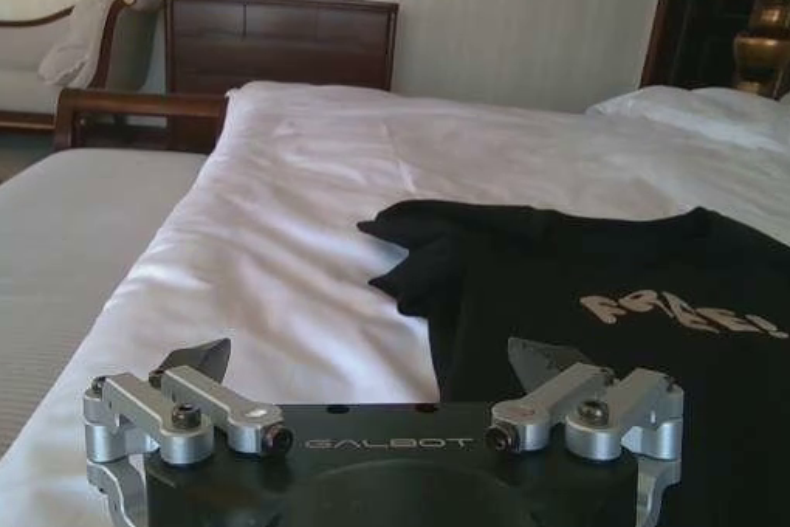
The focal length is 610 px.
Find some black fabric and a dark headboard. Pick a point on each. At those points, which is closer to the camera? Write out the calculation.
Black fabric: pixel (694, 296), depth: about 53.2 cm
Dark headboard: pixel (230, 39), depth: about 302.4 cm
Compare the depths: 53.2 < 302.4
Answer: black fabric
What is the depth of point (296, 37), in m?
3.033
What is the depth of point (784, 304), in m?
0.531
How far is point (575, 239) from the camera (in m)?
0.604
